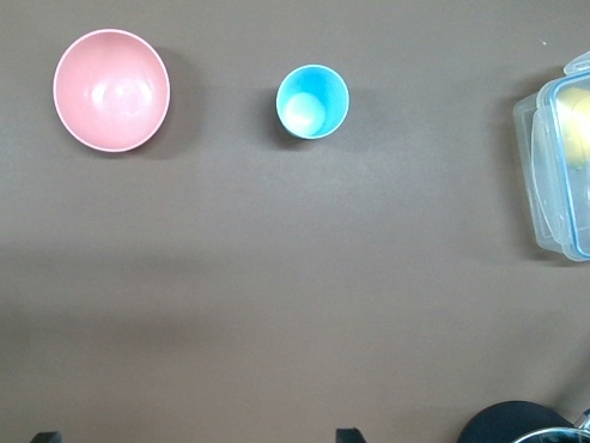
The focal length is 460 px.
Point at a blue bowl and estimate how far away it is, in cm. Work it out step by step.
Location: (312, 96)
Opposite edges: (312, 65), (312, 138)
Apparent span = 138 - 65 = 73 px
Physical span ~ 8.4 cm
Distance = focal length * physical span / apparent span = 460 * 8.4 / 73 = 52.9 cm
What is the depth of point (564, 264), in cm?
58.3
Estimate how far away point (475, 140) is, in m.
0.56
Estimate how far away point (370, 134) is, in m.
0.57
